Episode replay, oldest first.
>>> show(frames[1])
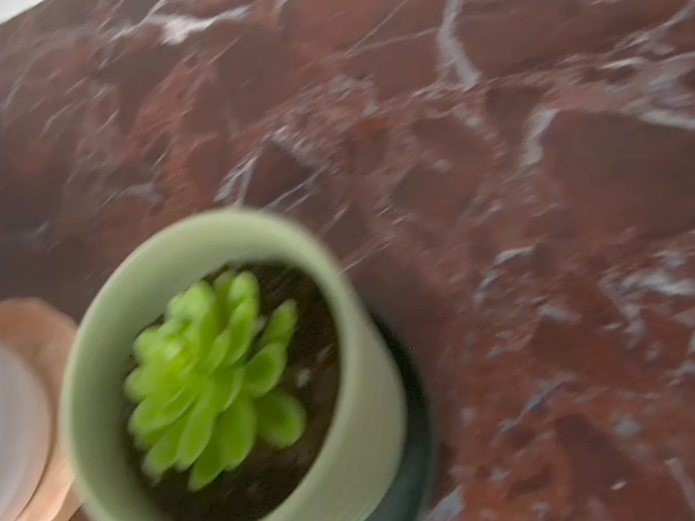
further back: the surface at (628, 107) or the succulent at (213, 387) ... The surface at (628, 107).
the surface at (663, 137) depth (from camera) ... 262 millimeters.
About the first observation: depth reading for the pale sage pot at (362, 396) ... 160 millimeters.
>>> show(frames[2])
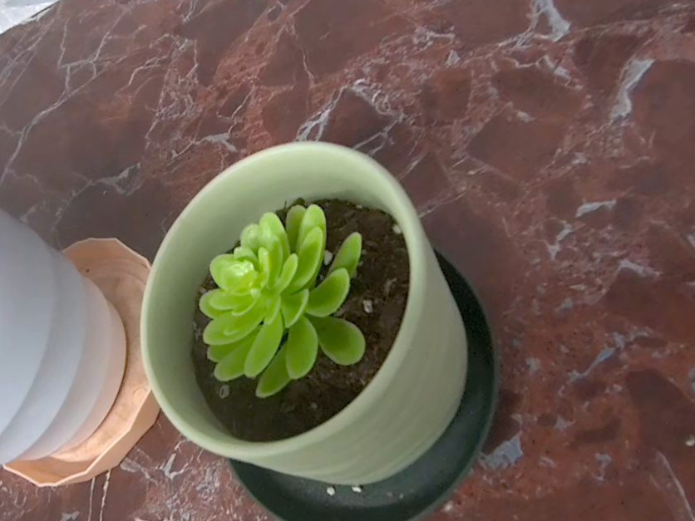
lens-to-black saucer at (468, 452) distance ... 223 millimeters.
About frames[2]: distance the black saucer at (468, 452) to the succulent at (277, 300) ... 95 millimeters.
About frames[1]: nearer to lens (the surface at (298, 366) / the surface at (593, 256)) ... The surface at (298, 366).
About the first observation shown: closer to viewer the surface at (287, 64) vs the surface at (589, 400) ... The surface at (589, 400).
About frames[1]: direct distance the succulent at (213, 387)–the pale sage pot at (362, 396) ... 49 millimeters.
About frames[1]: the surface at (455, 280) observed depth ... 260 millimeters.
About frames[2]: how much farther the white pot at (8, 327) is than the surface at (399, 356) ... 54 millimeters.
